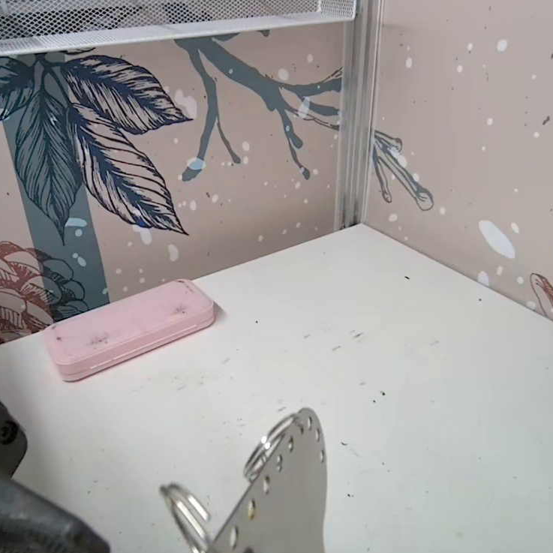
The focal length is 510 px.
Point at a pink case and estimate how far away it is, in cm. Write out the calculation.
Position in the image: (139, 323)
Endpoints: (51, 358), (206, 295)
Size in the image = √((206 - 51)² + (358 - 295)²) = 167 px
Real size ≈ 20.2 cm
Depth = focal length × real size / size in the image = 510 × 20.2 / 167 = 61.7 cm
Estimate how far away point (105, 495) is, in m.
0.448
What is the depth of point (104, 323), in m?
0.626
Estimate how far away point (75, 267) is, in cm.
73.1
